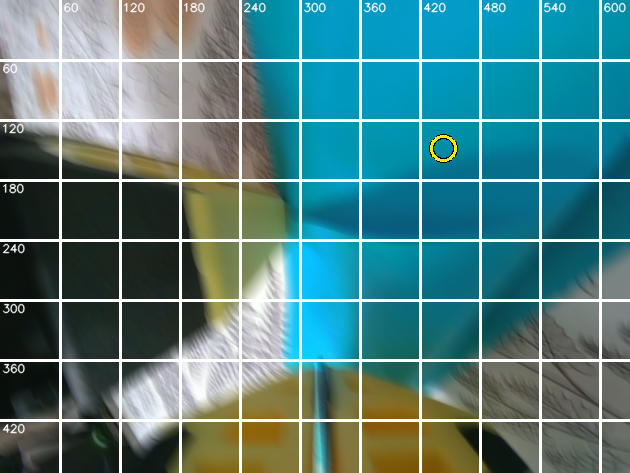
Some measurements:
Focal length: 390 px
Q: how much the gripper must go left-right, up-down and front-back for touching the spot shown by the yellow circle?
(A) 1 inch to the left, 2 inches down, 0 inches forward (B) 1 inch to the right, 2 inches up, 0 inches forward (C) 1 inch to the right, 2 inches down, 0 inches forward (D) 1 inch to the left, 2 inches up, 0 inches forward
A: (B)
